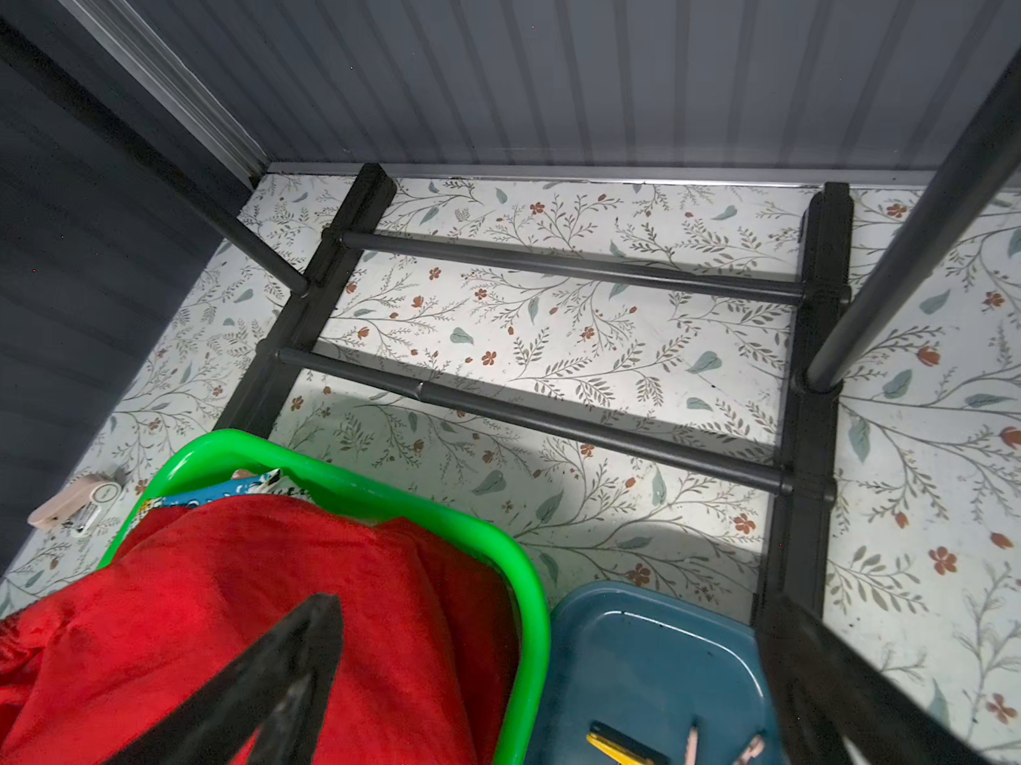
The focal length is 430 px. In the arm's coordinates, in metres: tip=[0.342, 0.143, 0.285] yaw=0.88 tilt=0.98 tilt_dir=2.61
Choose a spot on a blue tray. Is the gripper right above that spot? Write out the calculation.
Blue tray: at (652, 662)
Spot straight below the gripper: (637, 623)
Offset right in the image ≈ 0.009 m
Offset up in the image ≈ -0.024 m
Image right, in the arm's axes = (cos(yaw), sin(yaw)) = (cos(0.88), sin(0.88)) = (0.637, 0.771)
Image up, in the arm's axes = (-sin(yaw), cos(yaw)) = (-0.771, 0.637)
Move = offset right × image right + offset up × image up = 0.009 × (0.637, 0.771) + (-0.024) × (-0.771, 0.637) = (0.024, -0.008) m
Target = tip + move = (0.342, 0.143) + (0.024, -0.008) = (0.366, 0.135) m
Distance to move = √(0.024² + (-0.008)²) = 0.025 m
Lined up (within 0.02 m)? 0.025 ≥ 0.02, so no
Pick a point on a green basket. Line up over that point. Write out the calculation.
Green basket: at (218, 452)
Spot straight below the gripper: (637, 623)
Offset right in the image ≈ -0.347 m
Offset up in the image ≈ 0.122 m
Image right, in the arm's axes = (cos(yaw), sin(yaw)) = (cos(0.88), sin(0.88)) = (0.637, 0.771)
Image up, in the arm's axes = (-sin(yaw), cos(yaw)) = (-0.771, 0.637)
Move = offset right × image right + offset up × image up = -0.347 × (0.637, 0.771) + 0.122 × (-0.771, 0.637) = (-0.315, -0.190) m
Target = tip + move = (0.342, 0.143) + (-0.315, -0.190) = (0.027, -0.047) m
Distance to move = √((-0.315)² + (-0.190)²) = 0.368 m
Lined up to begin with (within 0.02 m)? 0.368 ≥ 0.02, so no
